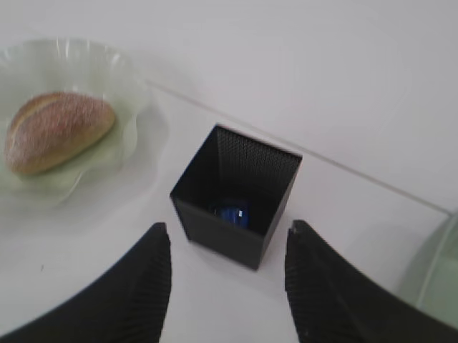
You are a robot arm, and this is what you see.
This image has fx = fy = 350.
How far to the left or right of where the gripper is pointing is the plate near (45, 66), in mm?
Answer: left: 204
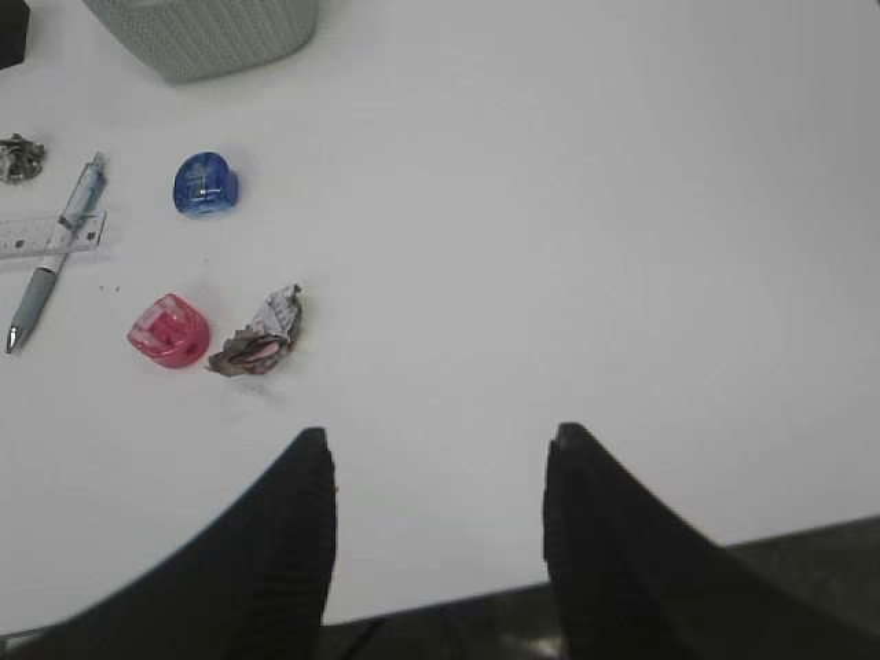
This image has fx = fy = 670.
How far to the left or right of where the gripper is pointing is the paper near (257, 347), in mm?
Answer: left: 91
